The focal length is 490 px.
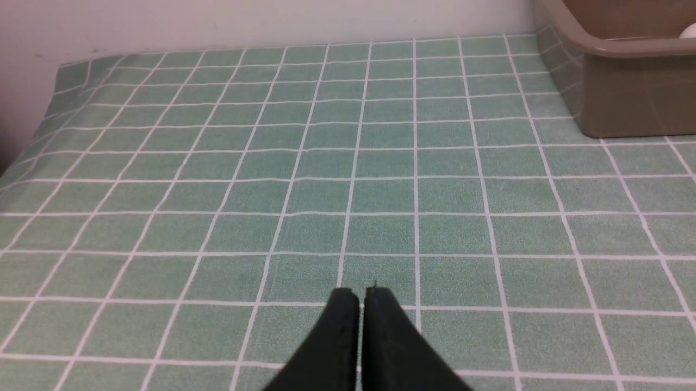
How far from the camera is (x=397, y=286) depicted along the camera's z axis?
11.50 inches

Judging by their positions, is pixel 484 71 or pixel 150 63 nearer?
pixel 484 71

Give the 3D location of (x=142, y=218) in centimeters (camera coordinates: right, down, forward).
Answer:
(-15.1, 1.2, 35.7)

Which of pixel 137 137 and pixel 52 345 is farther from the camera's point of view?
pixel 137 137

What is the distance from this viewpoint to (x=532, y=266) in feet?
0.971

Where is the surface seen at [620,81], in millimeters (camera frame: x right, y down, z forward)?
(184, -82, 337)

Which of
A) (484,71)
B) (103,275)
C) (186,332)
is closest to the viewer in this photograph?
(186,332)

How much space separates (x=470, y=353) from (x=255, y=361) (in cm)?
11.3

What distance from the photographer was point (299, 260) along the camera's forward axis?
1.031ft

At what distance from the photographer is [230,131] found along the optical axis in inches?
17.20

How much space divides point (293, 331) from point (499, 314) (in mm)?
115

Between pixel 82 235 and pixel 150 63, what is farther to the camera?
pixel 150 63

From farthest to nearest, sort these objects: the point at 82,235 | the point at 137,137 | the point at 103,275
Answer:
the point at 137,137 > the point at 82,235 > the point at 103,275

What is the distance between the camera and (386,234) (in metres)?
0.325

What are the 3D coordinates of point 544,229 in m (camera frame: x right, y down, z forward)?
(0.125, 0.018, 0.317)

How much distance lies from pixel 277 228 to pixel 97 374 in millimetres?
135

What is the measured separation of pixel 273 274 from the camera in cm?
30.7

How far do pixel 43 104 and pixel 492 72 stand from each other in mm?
556

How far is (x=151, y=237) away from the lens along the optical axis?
1.121 ft

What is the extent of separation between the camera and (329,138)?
41.7 centimetres

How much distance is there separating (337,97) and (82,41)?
1.084ft

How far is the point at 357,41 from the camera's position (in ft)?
1.825

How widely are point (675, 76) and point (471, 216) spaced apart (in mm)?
164
